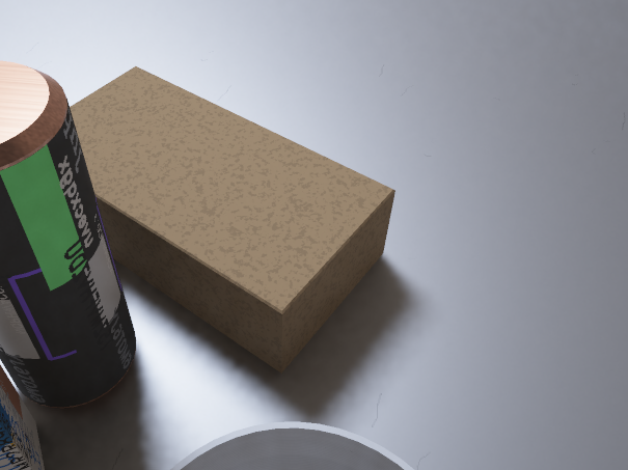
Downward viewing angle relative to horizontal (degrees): 48
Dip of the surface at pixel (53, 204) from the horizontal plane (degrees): 90
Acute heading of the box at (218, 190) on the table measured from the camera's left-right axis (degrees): 35
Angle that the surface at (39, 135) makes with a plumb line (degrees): 45
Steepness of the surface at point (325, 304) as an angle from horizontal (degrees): 90
